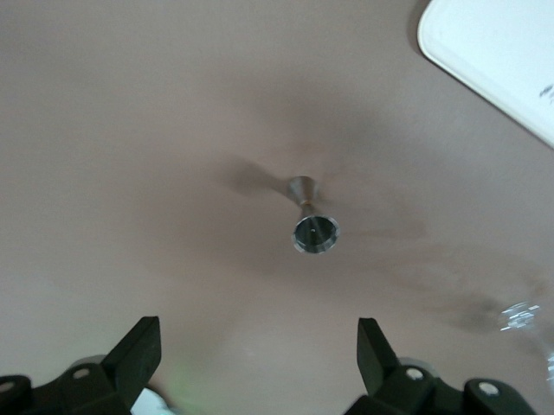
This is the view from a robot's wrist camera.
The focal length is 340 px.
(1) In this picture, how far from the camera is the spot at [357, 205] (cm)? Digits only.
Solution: 46.7
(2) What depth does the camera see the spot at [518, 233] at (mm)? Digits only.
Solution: 514
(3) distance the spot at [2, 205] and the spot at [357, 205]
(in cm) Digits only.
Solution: 46.4
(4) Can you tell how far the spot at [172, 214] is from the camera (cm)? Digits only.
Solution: 45.1
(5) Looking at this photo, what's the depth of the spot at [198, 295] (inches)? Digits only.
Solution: 20.5
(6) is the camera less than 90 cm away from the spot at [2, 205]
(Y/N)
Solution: Y
